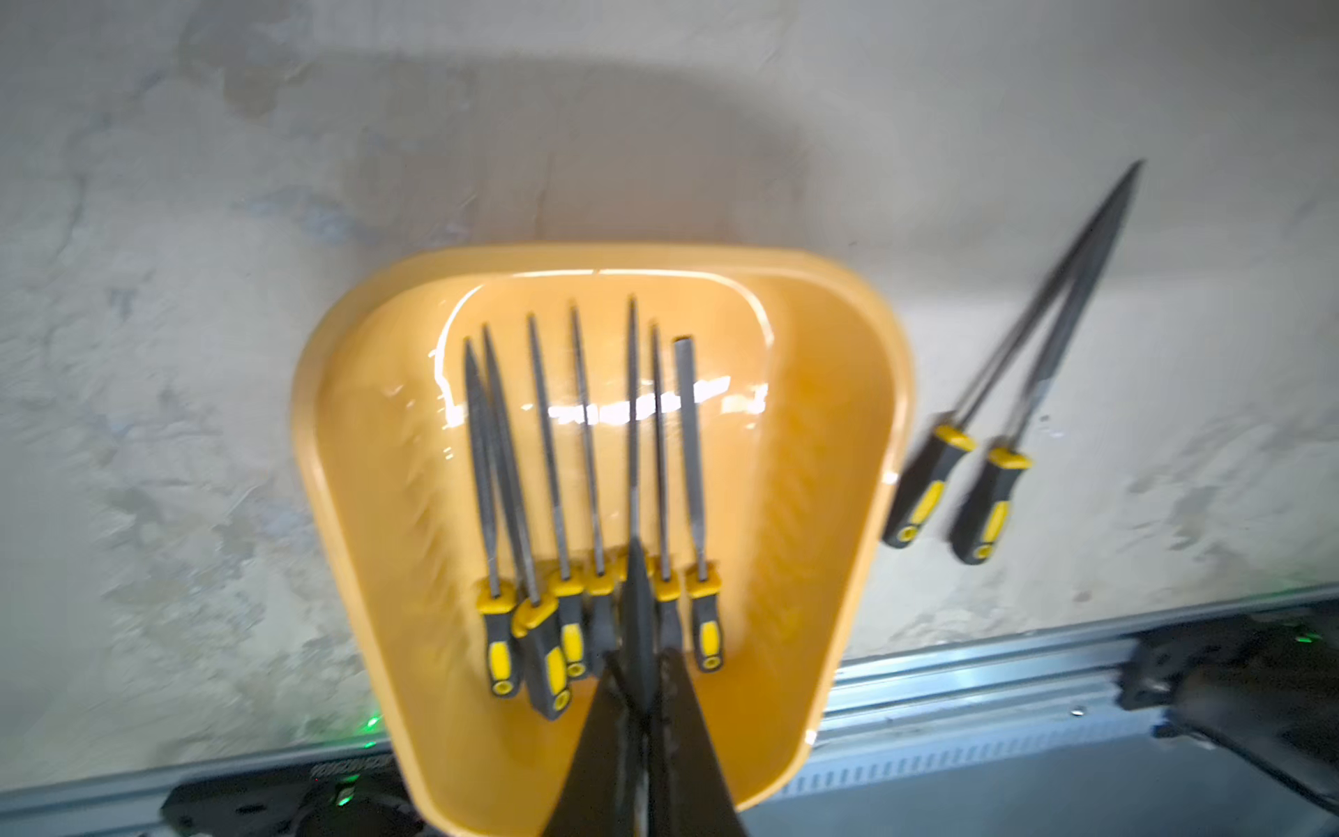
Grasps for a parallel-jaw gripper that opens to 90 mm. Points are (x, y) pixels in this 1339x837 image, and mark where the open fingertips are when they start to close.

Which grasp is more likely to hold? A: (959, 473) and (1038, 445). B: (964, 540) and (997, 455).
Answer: A

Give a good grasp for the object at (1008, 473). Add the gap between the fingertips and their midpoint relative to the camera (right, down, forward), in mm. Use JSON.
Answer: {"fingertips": [[962, 468], [1029, 469]], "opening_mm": 40, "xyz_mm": [175, 29, 238]}

